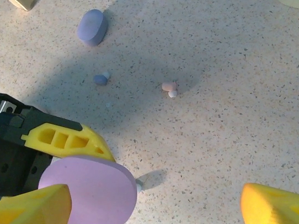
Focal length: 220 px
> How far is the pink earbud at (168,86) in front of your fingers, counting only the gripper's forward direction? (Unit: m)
0.227
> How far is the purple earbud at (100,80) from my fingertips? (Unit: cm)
27.3
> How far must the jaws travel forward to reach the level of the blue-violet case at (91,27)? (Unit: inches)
12.1
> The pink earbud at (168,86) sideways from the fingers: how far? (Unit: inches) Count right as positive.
+0.8
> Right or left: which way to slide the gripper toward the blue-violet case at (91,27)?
left
